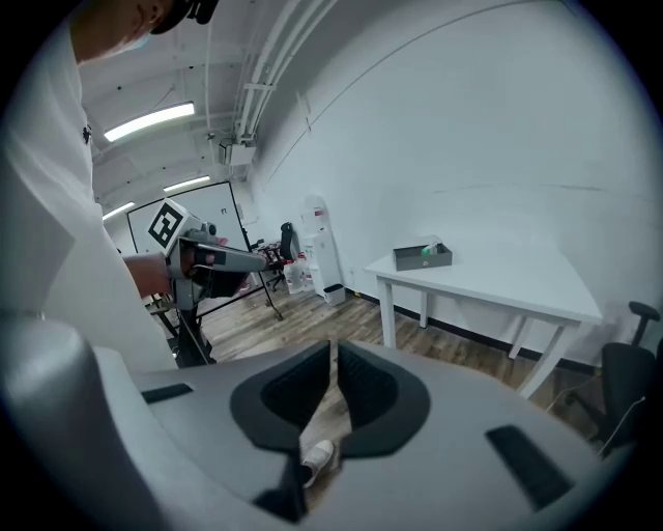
1. Tell me by how much the spot at (301, 240) is farther from the camera than the container at (421, 258).
6.7 feet
2. I need to know which of the spot at (235, 158) and the spot at (249, 311) is farther from the camera.
The spot at (235, 158)
3. Please determine whether the spot at (370, 339) is closer to the camera than the spot at (269, 166). Answer yes or no.
Yes
4. Estimate the real-world distance between the spot at (370, 339) and the container at (421, 258).
3.0 feet
5. In terms of distance from the camera, by what margin does the spot at (364, 204) exceed the spot at (403, 348)?
0.9 feet
6. Between the spot at (269, 166) and the spot at (249, 311), how far is it?
8.7 feet
